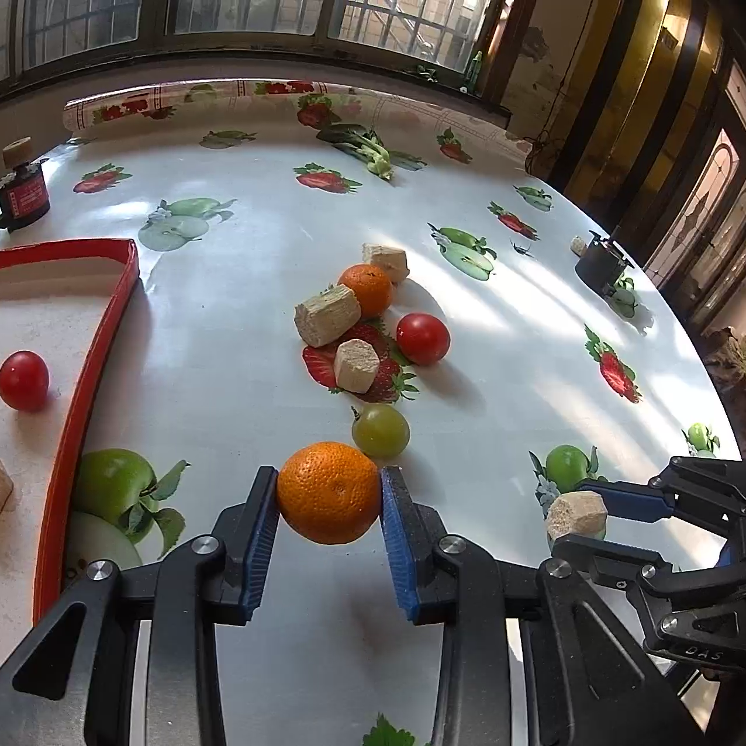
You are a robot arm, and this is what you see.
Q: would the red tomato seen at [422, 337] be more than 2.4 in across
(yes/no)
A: no
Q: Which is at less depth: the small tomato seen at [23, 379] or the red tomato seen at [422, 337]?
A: the small tomato
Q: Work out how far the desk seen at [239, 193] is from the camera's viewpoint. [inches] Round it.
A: 12 in
